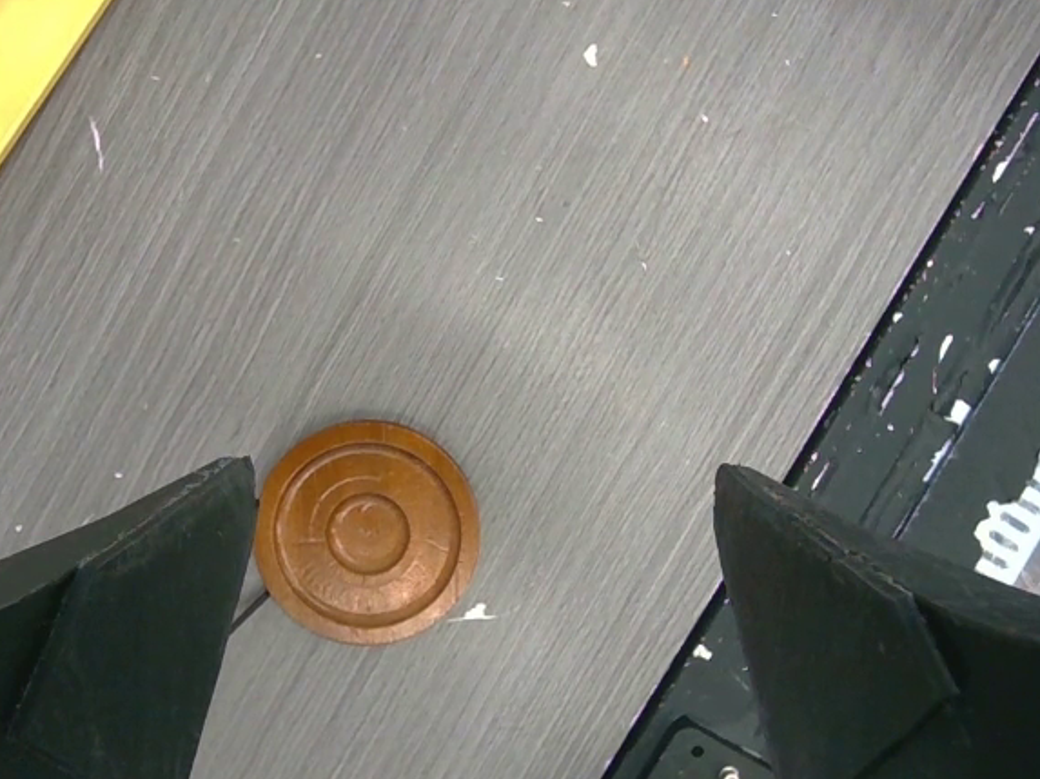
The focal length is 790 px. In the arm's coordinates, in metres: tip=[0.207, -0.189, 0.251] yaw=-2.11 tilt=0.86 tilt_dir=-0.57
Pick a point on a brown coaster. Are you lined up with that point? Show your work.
Brown coaster: pixel (369, 516)
Where the gripper would land, going straight down: (475, 408)
Offset right in the picture: about -0.052 m
Offset up in the picture: about -0.052 m
Picture right, in the arm's axes = (cos(yaw), sin(yaw)) = (cos(-2.11), sin(-2.11)) = (-0.513, -0.858)
Picture up, in the arm's axes = (-sin(yaw), cos(yaw)) = (0.858, -0.513)
Move = offset right * picture right + offset up * picture up = -0.052 * (-0.513, -0.858) + (-0.052) * (0.858, -0.513) = (-0.018, 0.071) m
Goal = tip + move = (0.207, -0.189) + (-0.018, 0.071) = (0.189, -0.118) m
Length of the move = sqrt((-0.018)^2 + 0.071^2) = 0.073 m
Lined up (within 0.02 m)? 0.073 >= 0.02, so no
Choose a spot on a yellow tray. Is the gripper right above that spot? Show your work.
Yellow tray: pixel (28, 8)
Where the gripper would land, going straight down: (475, 408)
Offset right in the picture: about -0.210 m
Offset up in the picture: about 0.190 m
Picture right, in the arm's axes = (cos(yaw), sin(yaw)) = (cos(-2.11), sin(-2.11)) = (-0.513, -0.858)
Picture up, in the arm's axes = (-sin(yaw), cos(yaw)) = (0.858, -0.513)
Move = offset right * picture right + offset up * picture up = -0.210 * (-0.513, -0.858) + 0.190 * (0.858, -0.513) = (0.271, 0.083) m
Goal = tip + move = (0.207, -0.189) + (0.271, 0.083) = (0.478, -0.106) m
Length of the move = sqrt(0.271^2 + 0.083^2) = 0.283 m
Lined up (within 0.02 m)? 0.283 >= 0.02, so no
